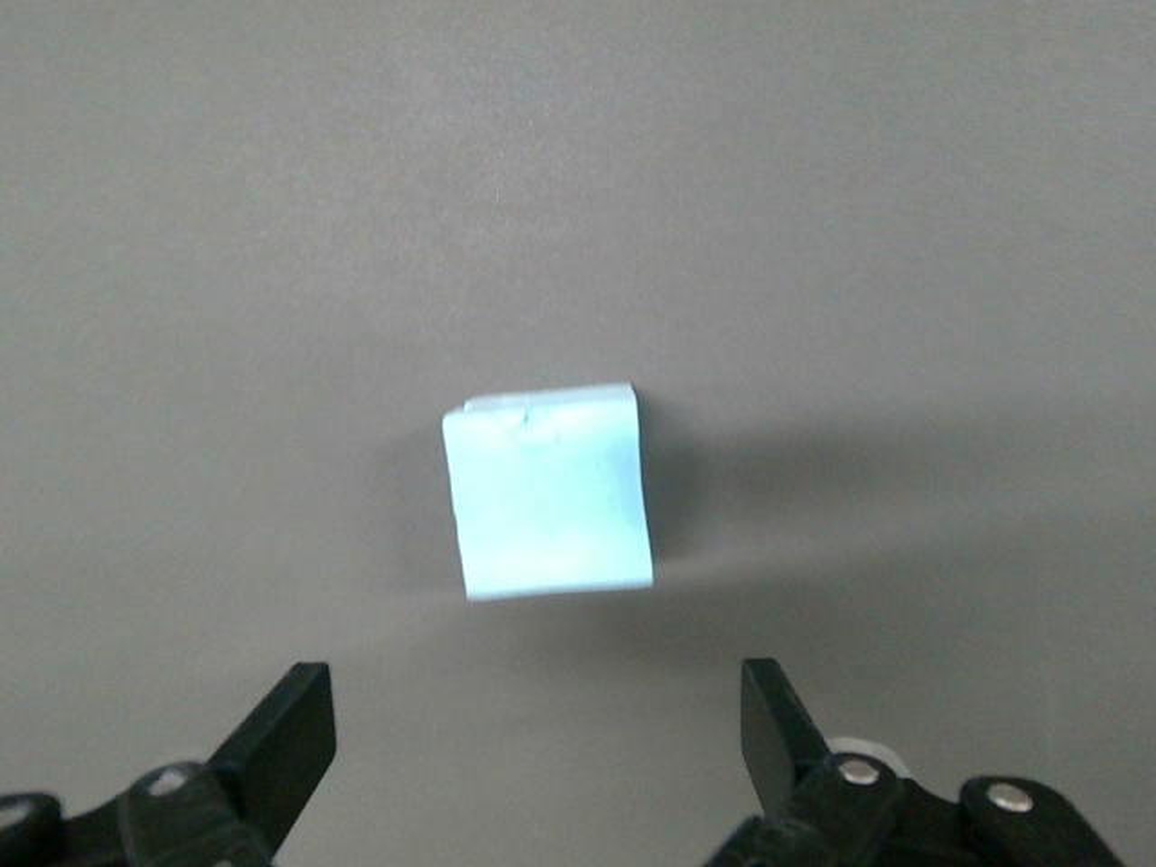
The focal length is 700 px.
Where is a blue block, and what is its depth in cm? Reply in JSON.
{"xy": [548, 492], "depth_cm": 21.0}
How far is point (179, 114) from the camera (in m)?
0.254
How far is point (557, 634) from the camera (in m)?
0.283
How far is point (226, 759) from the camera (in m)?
0.116
